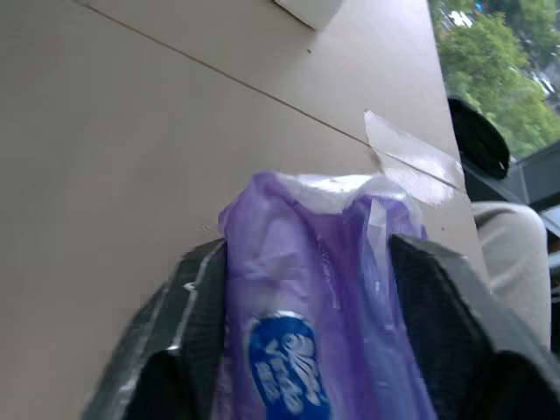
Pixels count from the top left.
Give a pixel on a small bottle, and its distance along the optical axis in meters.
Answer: I can't see the small bottle here.
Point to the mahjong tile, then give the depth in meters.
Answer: I don't see any mahjong tile in this image.
distance camera the purple packet at (315, 290)
[meters] Reply in plain English.
Answer: Along the camera's viewing axis, the purple packet at (315, 290) is 0.098 m out.
